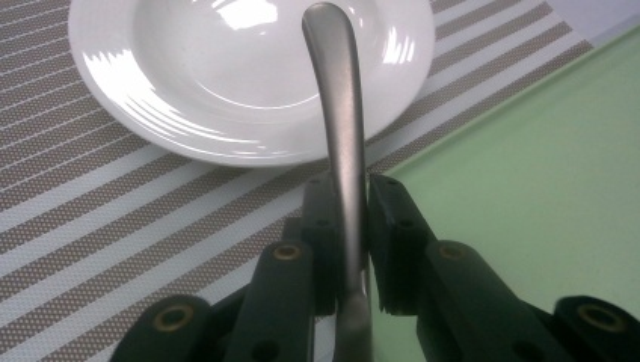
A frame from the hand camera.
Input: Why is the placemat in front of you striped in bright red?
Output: Its stripes are greyish-brown and white, not red.
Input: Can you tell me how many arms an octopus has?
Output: An octopus has eight arms.
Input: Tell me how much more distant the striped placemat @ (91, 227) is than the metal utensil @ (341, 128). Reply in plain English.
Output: 72 mm, approximately.
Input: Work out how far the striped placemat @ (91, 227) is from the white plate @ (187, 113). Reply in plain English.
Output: roughly 78 mm
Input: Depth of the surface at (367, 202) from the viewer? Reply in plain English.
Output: Estimated at 97 mm.
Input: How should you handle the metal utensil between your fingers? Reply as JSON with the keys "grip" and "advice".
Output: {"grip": "firm", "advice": "Keep the smooth handle from slipping or twisting, and set it down gently."}
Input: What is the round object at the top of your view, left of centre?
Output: It's a shiny white plate.
